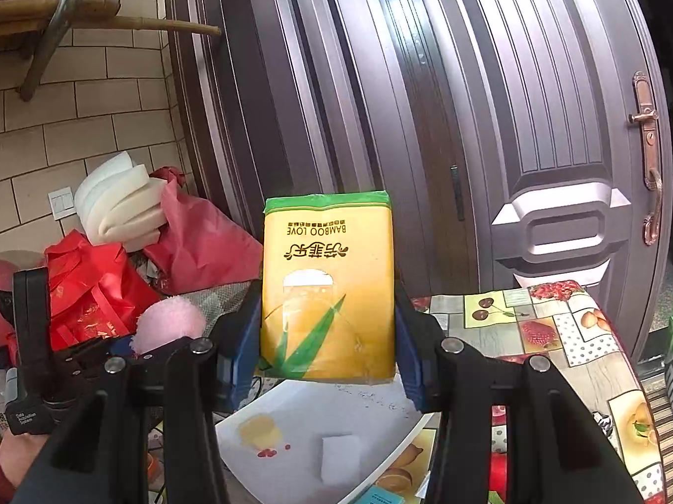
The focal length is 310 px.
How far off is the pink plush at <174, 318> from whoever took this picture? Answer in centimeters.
About 21.8 centimeters from the camera.
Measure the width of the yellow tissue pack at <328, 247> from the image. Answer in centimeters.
Just about 4.5 centimeters.
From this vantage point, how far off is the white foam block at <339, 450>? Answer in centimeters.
34.5 centimeters, roughly.
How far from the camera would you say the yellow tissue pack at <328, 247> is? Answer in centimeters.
Its depth is about 10.5 centimeters.
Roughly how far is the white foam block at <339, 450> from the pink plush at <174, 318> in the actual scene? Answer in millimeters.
It's about 329 millimeters.
